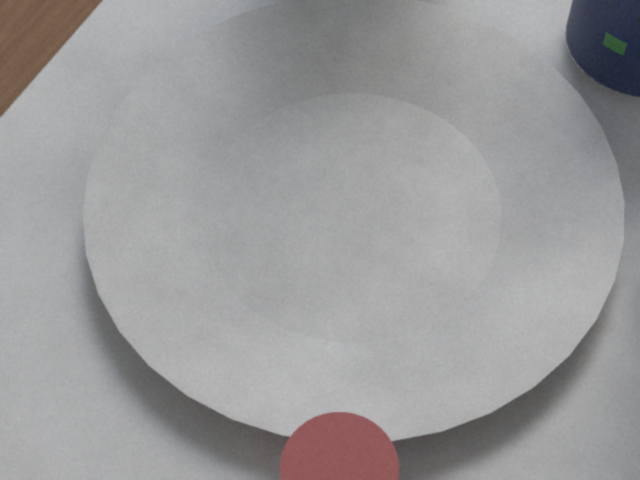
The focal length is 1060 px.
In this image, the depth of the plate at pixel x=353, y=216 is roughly 41.6 cm.
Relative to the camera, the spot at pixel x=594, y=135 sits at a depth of 41.7 cm.
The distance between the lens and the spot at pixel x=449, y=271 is 40.1 cm.
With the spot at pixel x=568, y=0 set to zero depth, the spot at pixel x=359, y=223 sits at -6.6 cm.
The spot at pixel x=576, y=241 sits 39.6 cm from the camera.
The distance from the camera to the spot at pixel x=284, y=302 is 39.6 cm.
